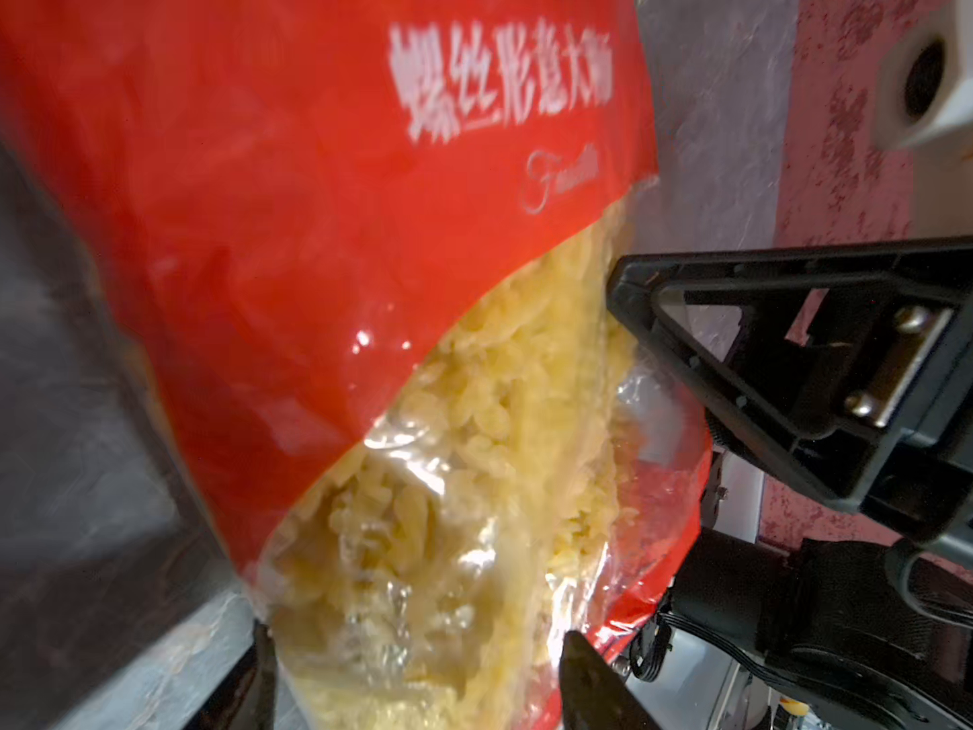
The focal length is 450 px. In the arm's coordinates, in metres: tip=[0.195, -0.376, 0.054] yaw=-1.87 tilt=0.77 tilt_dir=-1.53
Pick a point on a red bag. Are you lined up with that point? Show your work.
Red bag: at (305, 169)
Where the gripper would land if it went straight down: (415, 663)
Error right in the picture ≈ -0.022 m
Error up in the picture ≈ 0.084 m
Picture right, in the arm's axes = (cos(yaw), sin(yaw)) = (cos(-1.87), sin(-1.87)) = (-0.295, -0.956)
Picture up, in the arm's axes = (-sin(yaw), cos(yaw)) = (0.956, -0.295)
Move = error right · picture right + error up · picture up = -0.022 · (-0.295, -0.956) + 0.084 · (0.956, -0.295) = (0.087, -0.004) m
New position = tip + move = (0.195, -0.376) + (0.087, -0.004) = (0.282, -0.380) m
Length of the move = √(0.087² + (-0.004)²) = 0.087 m
Lined up (within 0.02 m)? 0.087 ≥ 0.02, so no
